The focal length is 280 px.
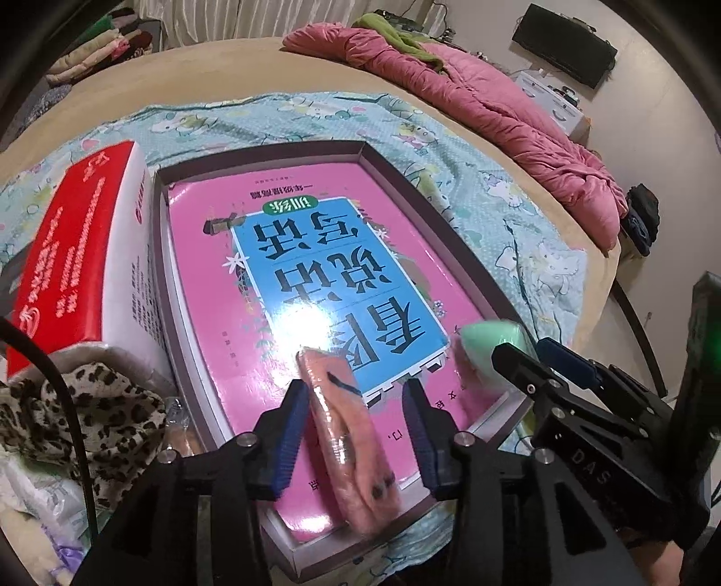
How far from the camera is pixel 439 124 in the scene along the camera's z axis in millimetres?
420

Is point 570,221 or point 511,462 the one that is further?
point 570,221

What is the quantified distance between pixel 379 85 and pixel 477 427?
794mm

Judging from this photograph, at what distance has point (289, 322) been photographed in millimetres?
172

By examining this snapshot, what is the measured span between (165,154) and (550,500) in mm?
419

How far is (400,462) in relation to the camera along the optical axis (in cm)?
14.7

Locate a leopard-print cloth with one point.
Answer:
(112, 421)

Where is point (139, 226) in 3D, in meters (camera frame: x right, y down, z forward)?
(-0.131, -0.053, 0.121)

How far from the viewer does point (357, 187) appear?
10.31 inches

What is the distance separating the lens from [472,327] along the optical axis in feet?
0.597

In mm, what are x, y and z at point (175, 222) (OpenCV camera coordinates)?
(-146, -75, 179)

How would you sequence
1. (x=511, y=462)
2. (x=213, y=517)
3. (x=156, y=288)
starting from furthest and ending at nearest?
(x=156, y=288) → (x=511, y=462) → (x=213, y=517)

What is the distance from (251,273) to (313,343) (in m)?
0.066

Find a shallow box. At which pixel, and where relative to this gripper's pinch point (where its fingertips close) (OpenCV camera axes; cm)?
(159, 253), offset (-13.3, -7.7, 1.8)

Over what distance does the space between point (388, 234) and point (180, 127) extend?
0.346 meters

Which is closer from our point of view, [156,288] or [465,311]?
[156,288]

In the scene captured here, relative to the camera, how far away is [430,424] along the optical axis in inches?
3.42

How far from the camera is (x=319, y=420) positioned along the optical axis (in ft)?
0.392

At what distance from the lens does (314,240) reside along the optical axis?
21.1 centimetres
